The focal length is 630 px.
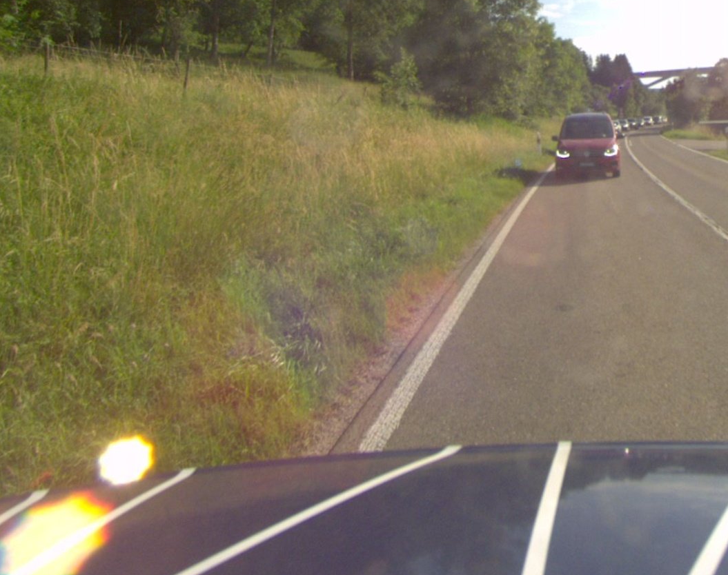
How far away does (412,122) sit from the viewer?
945 inches

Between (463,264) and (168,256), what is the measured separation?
9.88 ft

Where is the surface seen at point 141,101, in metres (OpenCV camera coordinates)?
(-3.25, -2.89, 10.79)

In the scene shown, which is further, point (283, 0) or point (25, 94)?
point (283, 0)

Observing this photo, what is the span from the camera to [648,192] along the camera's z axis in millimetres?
12850

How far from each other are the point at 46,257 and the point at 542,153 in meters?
23.4

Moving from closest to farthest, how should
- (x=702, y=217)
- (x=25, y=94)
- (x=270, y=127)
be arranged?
(x=702, y=217)
(x=25, y=94)
(x=270, y=127)

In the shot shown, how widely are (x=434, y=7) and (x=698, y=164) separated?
19510mm

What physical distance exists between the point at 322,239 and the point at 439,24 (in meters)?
28.6

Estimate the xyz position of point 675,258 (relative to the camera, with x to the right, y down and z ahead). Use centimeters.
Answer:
(360, -20, 686)

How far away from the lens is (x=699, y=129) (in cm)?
4603

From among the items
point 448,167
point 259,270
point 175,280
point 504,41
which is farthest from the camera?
point 504,41

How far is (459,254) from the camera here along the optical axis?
7.87 meters

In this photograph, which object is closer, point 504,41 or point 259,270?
point 259,270

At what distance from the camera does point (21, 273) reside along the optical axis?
5.94 m

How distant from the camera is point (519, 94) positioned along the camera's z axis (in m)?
39.7

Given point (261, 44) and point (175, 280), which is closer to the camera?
point (175, 280)

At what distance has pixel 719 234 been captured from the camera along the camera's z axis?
7871 mm

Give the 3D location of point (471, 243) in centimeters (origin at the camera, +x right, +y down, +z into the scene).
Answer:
(146, -52, 864)

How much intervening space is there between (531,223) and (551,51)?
57.6 metres

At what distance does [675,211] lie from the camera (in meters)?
9.96

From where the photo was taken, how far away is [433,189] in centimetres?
1377

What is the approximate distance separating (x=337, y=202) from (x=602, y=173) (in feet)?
26.2
